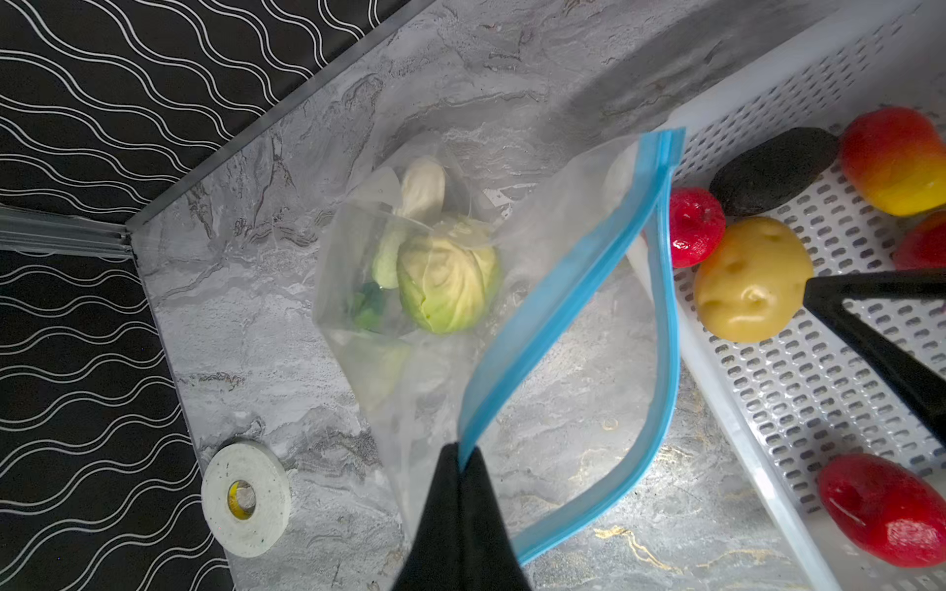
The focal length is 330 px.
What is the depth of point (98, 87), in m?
0.340
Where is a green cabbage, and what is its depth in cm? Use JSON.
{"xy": [448, 278], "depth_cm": 26.2}
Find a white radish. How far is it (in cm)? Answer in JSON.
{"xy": [423, 185], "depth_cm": 31.5}
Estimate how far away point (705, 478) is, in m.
0.290
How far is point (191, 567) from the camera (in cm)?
41.9
